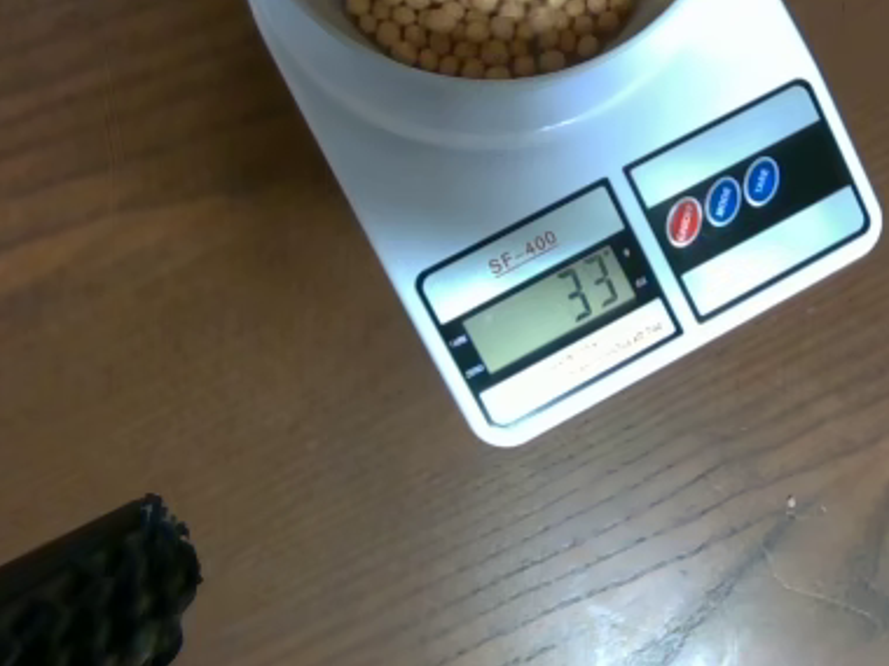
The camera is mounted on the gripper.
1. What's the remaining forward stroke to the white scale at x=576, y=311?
14.0 cm
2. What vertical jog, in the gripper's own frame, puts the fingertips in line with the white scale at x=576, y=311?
down by 3.9 cm
